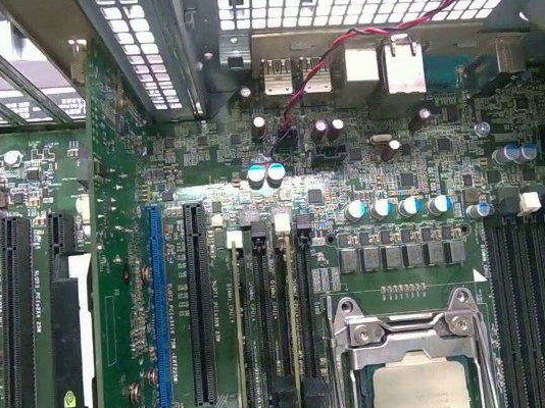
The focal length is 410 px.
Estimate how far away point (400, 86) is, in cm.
17.3
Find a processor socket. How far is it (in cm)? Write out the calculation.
Pixel: (424, 389)
Endpoints: (373, 399), (468, 395)
Size in pixels = sqrt((468 - 373)^2 + (399 - 395)^2) = 95 px
Real size: about 4.3 cm
Depth = focal length * real size / size in pixels = 410 * 4.3 / 95 = 18.6 cm
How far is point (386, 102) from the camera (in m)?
0.182
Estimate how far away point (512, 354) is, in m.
0.189
